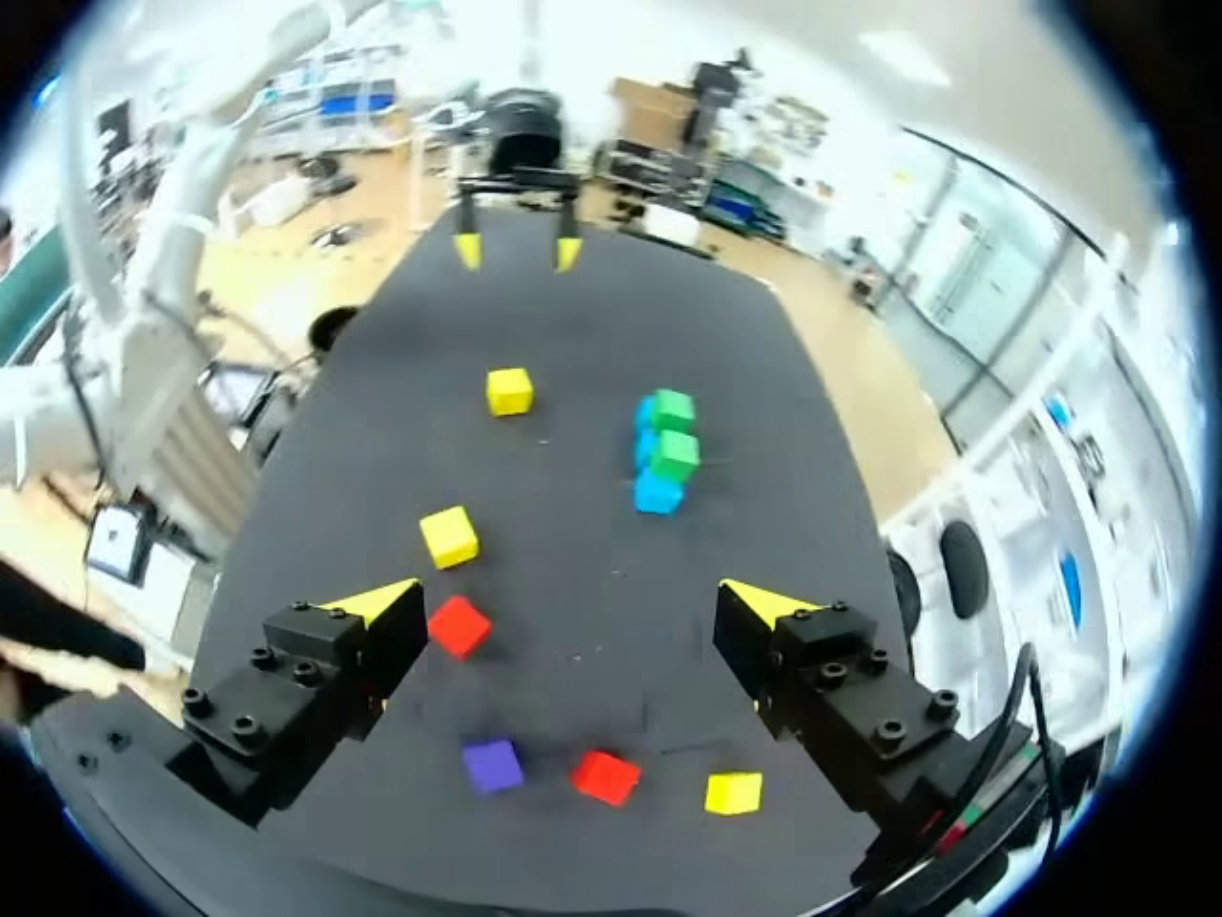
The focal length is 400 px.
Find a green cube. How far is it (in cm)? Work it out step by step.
Position in the image: (676, 457)
Edge pixels: (654, 449), (700, 464)
Size in pixels = √((700 - 654)² + (464 - 449)²) = 48 px
Actual size ≈ 3.9 cm
Depth = focal length × actual size / size in pixels = 400 × 3.9 / 48 = 32.5 cm
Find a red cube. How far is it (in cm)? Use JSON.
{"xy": [461, 629], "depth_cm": 22.4}
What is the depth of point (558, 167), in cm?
34.8
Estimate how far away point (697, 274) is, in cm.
67.9
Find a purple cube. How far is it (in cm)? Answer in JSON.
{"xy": [493, 768], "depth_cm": 17.5}
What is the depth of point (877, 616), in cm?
33.1
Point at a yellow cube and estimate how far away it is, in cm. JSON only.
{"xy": [447, 530], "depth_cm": 26.2}
